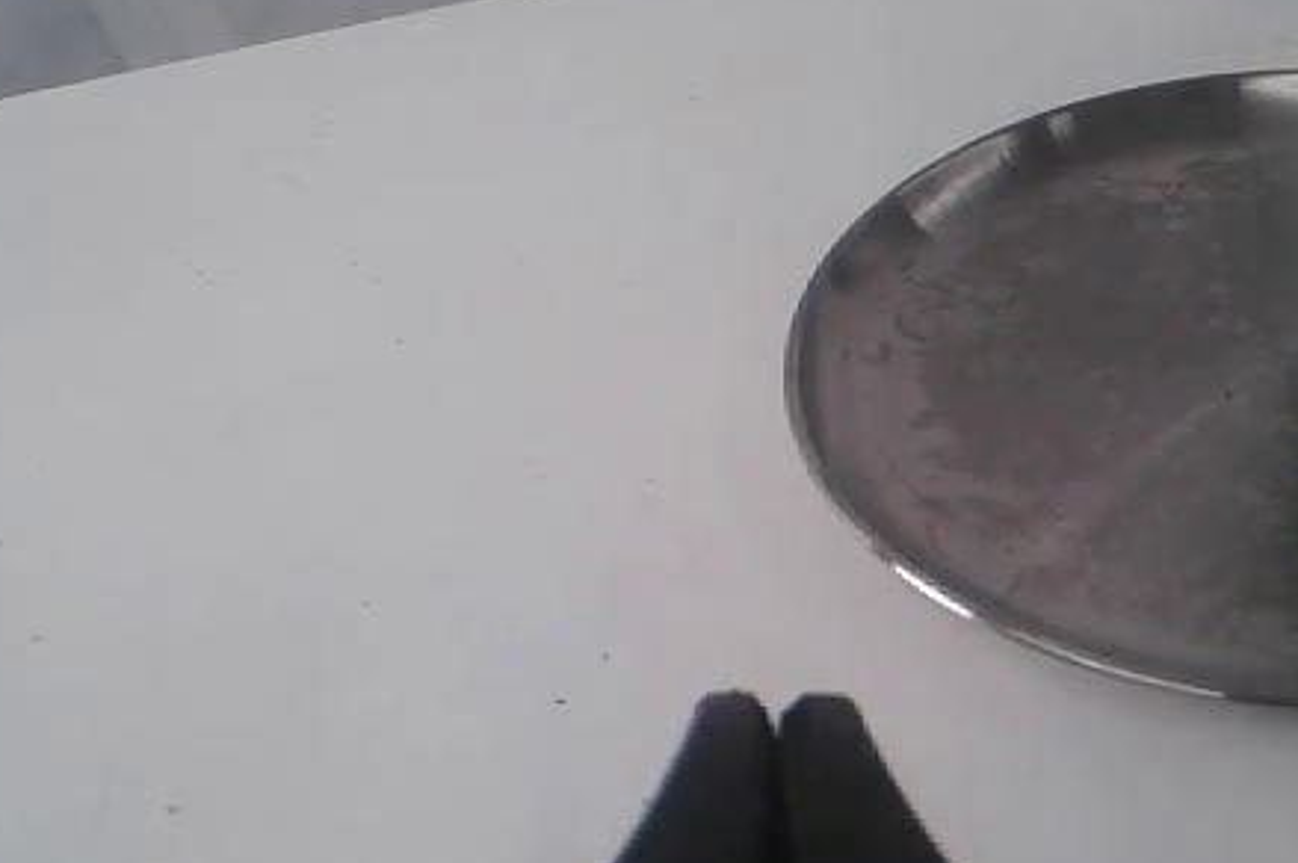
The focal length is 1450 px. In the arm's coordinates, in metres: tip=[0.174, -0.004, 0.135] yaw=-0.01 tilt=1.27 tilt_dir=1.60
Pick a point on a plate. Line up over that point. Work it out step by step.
Plate: at (1086, 362)
Going straight down, the gripper lands: below the image
Error right in the image ≈ 0.068 m
Error up in the image ≈ 0.240 m
Image right, in the arm's axes = (cos(yaw), sin(yaw)) = (cos(-0.01), sin(-0.01)) = (1.000, -0.010)
Image up, in the arm's axes = (-sin(yaw), cos(yaw)) = (0.010, 1.000)
Move = error right × image right + error up × image up = 0.068 × (1.000, -0.010) + 0.240 × (0.010, 1.000) = (0.070, 0.239) m
Target = tip + move = (0.174, -0.004) + (0.070, 0.239) = (0.244, 0.235) m
Length of the move = √(0.070² + 0.239²) = 0.249 m
Lined up before the move (within 0.02 m)? 0.249 ≥ 0.02, so no
